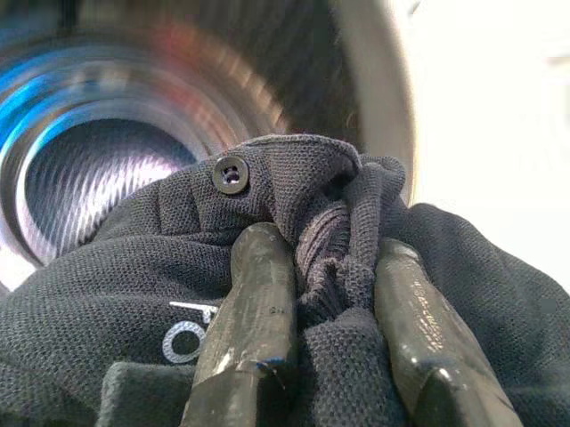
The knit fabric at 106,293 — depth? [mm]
Close to 82 mm.
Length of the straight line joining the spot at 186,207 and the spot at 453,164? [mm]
201 mm
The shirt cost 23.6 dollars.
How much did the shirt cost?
The shirt cost 23.6 dollars.
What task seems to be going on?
Loading or unloading laundry
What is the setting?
At the opening of a washer or dryer drum
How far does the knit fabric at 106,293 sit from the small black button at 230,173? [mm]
About 41 mm apart.
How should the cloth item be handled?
Grip it firmly and avoid snagging it
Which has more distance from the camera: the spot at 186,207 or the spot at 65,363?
Looks like the spot at 186,207.
